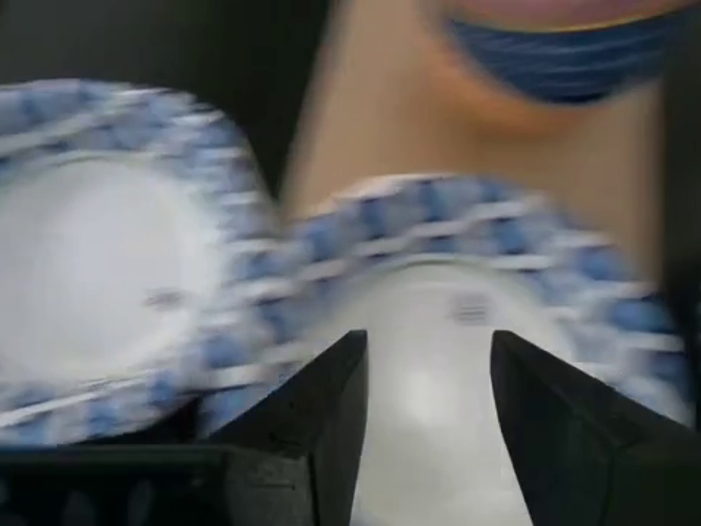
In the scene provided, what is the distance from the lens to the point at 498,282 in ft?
0.770

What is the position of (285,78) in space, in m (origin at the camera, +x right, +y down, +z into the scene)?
(-0.041, -0.120, 0.312)

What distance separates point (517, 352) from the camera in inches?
3.48

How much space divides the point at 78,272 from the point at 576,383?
0.870 ft

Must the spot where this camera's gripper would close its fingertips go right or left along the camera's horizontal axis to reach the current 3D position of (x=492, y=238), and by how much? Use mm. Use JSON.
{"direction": "right", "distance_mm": 53}

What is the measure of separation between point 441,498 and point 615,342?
10.6 cm

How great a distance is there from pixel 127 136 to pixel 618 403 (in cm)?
28.0

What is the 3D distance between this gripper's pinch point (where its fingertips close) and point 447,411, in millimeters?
120

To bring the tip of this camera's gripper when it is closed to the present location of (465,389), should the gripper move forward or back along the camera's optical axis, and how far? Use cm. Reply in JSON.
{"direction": "forward", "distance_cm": 11.1}

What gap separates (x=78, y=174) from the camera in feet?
0.916

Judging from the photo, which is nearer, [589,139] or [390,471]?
[390,471]

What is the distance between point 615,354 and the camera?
20.9 cm

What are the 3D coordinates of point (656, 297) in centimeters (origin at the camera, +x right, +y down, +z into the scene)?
(19.5, 2.2, 28.5)

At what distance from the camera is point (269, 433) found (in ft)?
0.204

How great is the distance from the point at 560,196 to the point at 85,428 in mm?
256

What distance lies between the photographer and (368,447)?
20.5 cm

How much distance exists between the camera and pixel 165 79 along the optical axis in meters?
0.307

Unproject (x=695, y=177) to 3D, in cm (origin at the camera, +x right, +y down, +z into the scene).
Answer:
(24.4, -6.0, 31.3)

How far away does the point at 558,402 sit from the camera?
0.070 metres

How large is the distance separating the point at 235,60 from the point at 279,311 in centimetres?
18.2

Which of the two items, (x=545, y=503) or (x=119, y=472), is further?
(x=545, y=503)

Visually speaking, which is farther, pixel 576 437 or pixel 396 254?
pixel 396 254

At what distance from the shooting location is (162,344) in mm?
256

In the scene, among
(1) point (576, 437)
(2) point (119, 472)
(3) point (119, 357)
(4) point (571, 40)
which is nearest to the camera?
(2) point (119, 472)

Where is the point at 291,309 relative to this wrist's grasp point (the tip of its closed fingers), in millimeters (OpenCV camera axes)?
(-46, 2, 118)

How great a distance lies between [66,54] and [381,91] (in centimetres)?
20.1

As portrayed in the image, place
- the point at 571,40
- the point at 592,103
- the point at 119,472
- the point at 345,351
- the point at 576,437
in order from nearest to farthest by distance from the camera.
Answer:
the point at 119,472
the point at 576,437
the point at 345,351
the point at 571,40
the point at 592,103
